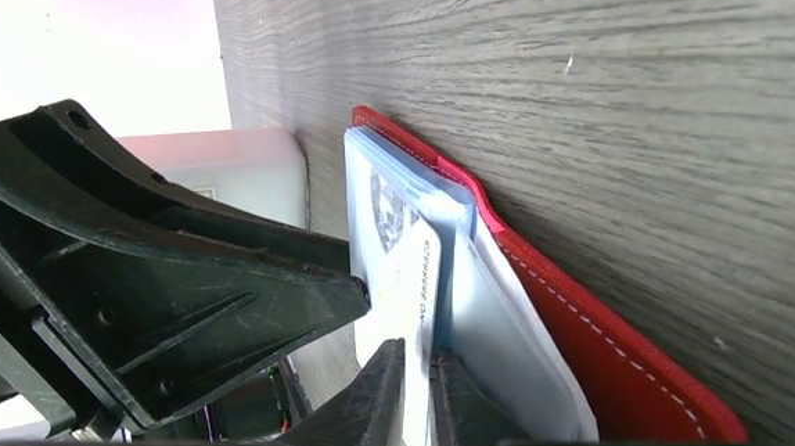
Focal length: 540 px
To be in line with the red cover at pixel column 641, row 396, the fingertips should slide 3.8 cm right.
